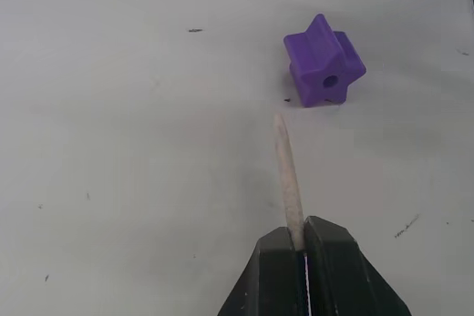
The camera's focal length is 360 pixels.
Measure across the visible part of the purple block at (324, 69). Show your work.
Actual span ≈ 3.8 cm
Opposite edges: (302, 33), (343, 101)
Span in pixels = √((343 − 302)² + (101 − 33)²) = 79 px
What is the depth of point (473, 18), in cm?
22.8
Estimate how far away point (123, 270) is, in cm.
12.2
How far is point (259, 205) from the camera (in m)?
0.139
